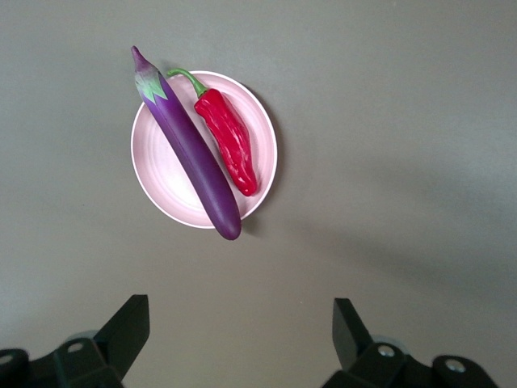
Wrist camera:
Pointing the fingers straight at the pink plate at pixel (x=161, y=190) calls for a shift of 12.9 centimeters to the left and 4.8 centimeters up.
Measured from the camera, the pink plate at pixel (x=161, y=190) is 43.5 centimeters away.
